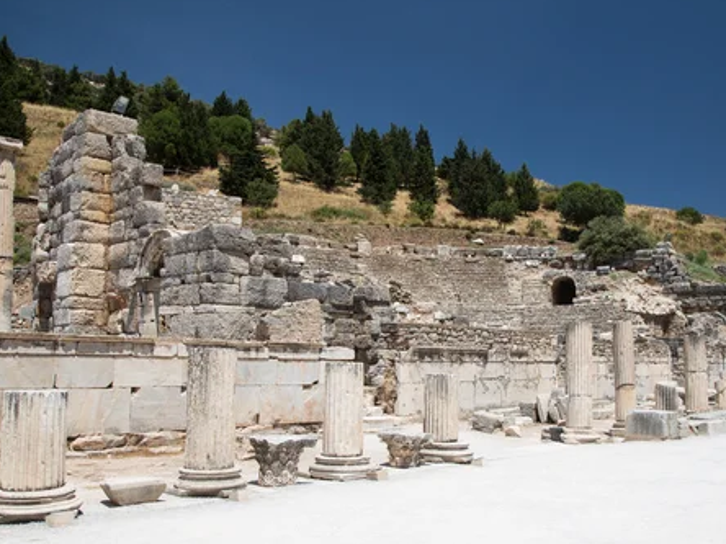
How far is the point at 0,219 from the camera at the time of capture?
1268 centimetres

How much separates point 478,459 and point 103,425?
189 inches

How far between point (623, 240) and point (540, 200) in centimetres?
2902

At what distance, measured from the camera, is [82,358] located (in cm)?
926

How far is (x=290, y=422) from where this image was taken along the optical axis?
11196mm

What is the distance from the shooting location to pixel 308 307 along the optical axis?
44.0ft

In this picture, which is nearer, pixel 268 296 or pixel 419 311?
pixel 268 296

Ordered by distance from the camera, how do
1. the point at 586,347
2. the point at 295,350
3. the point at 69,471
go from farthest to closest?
the point at 586,347
the point at 295,350
the point at 69,471

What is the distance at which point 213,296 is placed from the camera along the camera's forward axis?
40.7 feet

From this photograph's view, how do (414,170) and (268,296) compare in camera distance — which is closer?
(268,296)

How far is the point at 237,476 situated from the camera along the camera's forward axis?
792 cm

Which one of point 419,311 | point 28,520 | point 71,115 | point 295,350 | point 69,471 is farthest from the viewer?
point 71,115

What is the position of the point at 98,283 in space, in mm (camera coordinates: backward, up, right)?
(-15010, -220, -5033)

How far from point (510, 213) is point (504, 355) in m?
39.6

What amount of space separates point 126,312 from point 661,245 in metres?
28.7

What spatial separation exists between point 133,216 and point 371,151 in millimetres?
51027

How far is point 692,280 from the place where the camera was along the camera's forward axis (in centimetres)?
3374

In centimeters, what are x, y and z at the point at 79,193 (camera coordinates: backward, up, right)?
(-1499, 149, -539)

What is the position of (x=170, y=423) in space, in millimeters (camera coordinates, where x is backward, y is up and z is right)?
(-9996, -1951, -2455)

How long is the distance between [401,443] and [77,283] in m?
7.94

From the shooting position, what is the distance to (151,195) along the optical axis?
14.3m

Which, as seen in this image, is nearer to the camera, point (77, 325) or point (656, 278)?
point (77, 325)

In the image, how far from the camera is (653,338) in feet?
95.8
